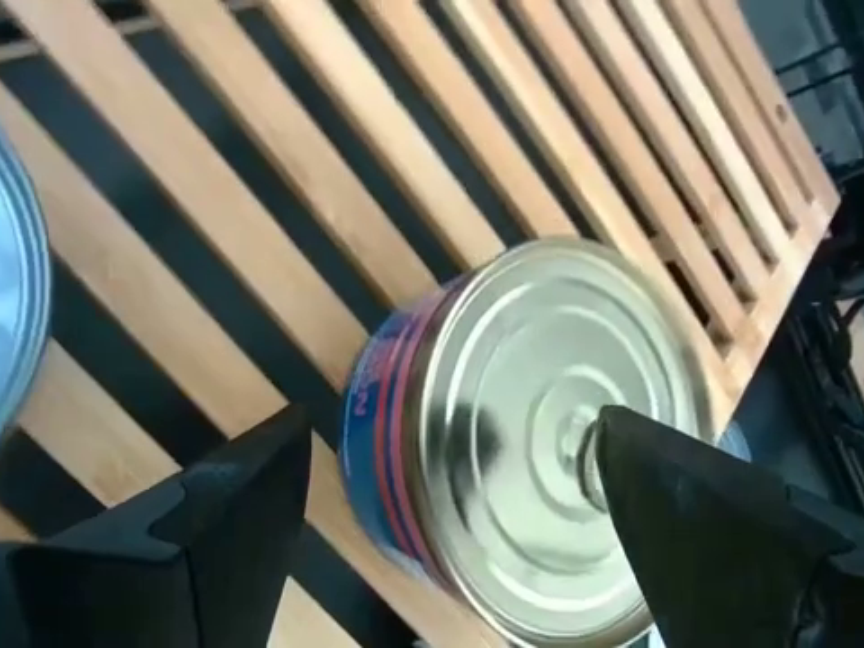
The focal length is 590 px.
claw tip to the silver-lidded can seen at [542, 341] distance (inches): 1.2
